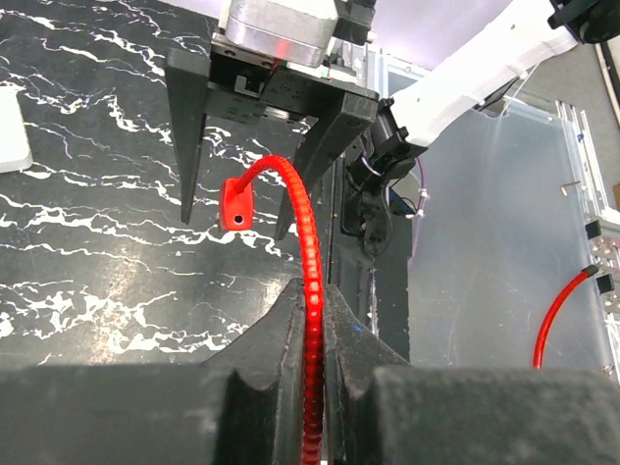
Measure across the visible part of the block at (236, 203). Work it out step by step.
True size ≈ 3.2 cm
Edge pixels: (236, 179), (236, 230)
Apparent size = 230 − 179 = 51 px
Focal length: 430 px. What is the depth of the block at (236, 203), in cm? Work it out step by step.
Distance = focal length × true size / apparent size = 430 × 3.2 / 51 = 27.0 cm
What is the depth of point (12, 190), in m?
0.482
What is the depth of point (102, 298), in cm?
47.1
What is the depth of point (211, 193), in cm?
56.5
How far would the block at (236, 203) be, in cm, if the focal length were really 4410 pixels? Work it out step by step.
Distance = focal length × true size / apparent size = 4410 × 3.2 / 51 = 276.7 cm
